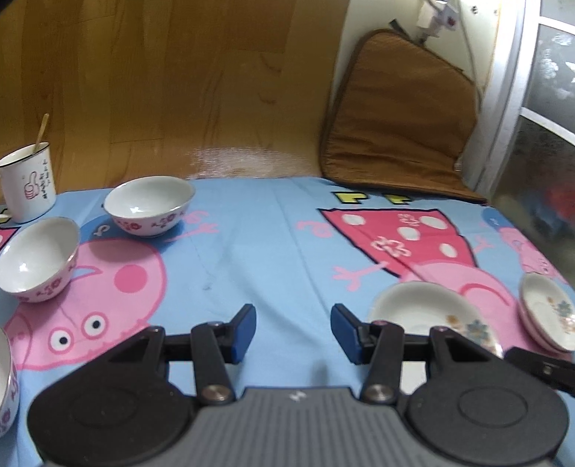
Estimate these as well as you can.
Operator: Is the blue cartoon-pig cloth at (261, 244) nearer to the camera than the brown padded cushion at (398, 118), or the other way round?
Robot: blue cartoon-pig cloth
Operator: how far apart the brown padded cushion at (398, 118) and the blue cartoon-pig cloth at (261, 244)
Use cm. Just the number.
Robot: 37.5
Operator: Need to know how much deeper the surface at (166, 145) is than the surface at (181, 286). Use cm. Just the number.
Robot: 18.0
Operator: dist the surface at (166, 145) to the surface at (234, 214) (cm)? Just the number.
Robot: 19.0
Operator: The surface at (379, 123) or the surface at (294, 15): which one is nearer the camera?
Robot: surface at (294, 15)
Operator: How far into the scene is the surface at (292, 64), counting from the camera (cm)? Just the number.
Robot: 37.3
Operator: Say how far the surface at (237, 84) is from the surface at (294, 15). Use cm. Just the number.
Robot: 14.2
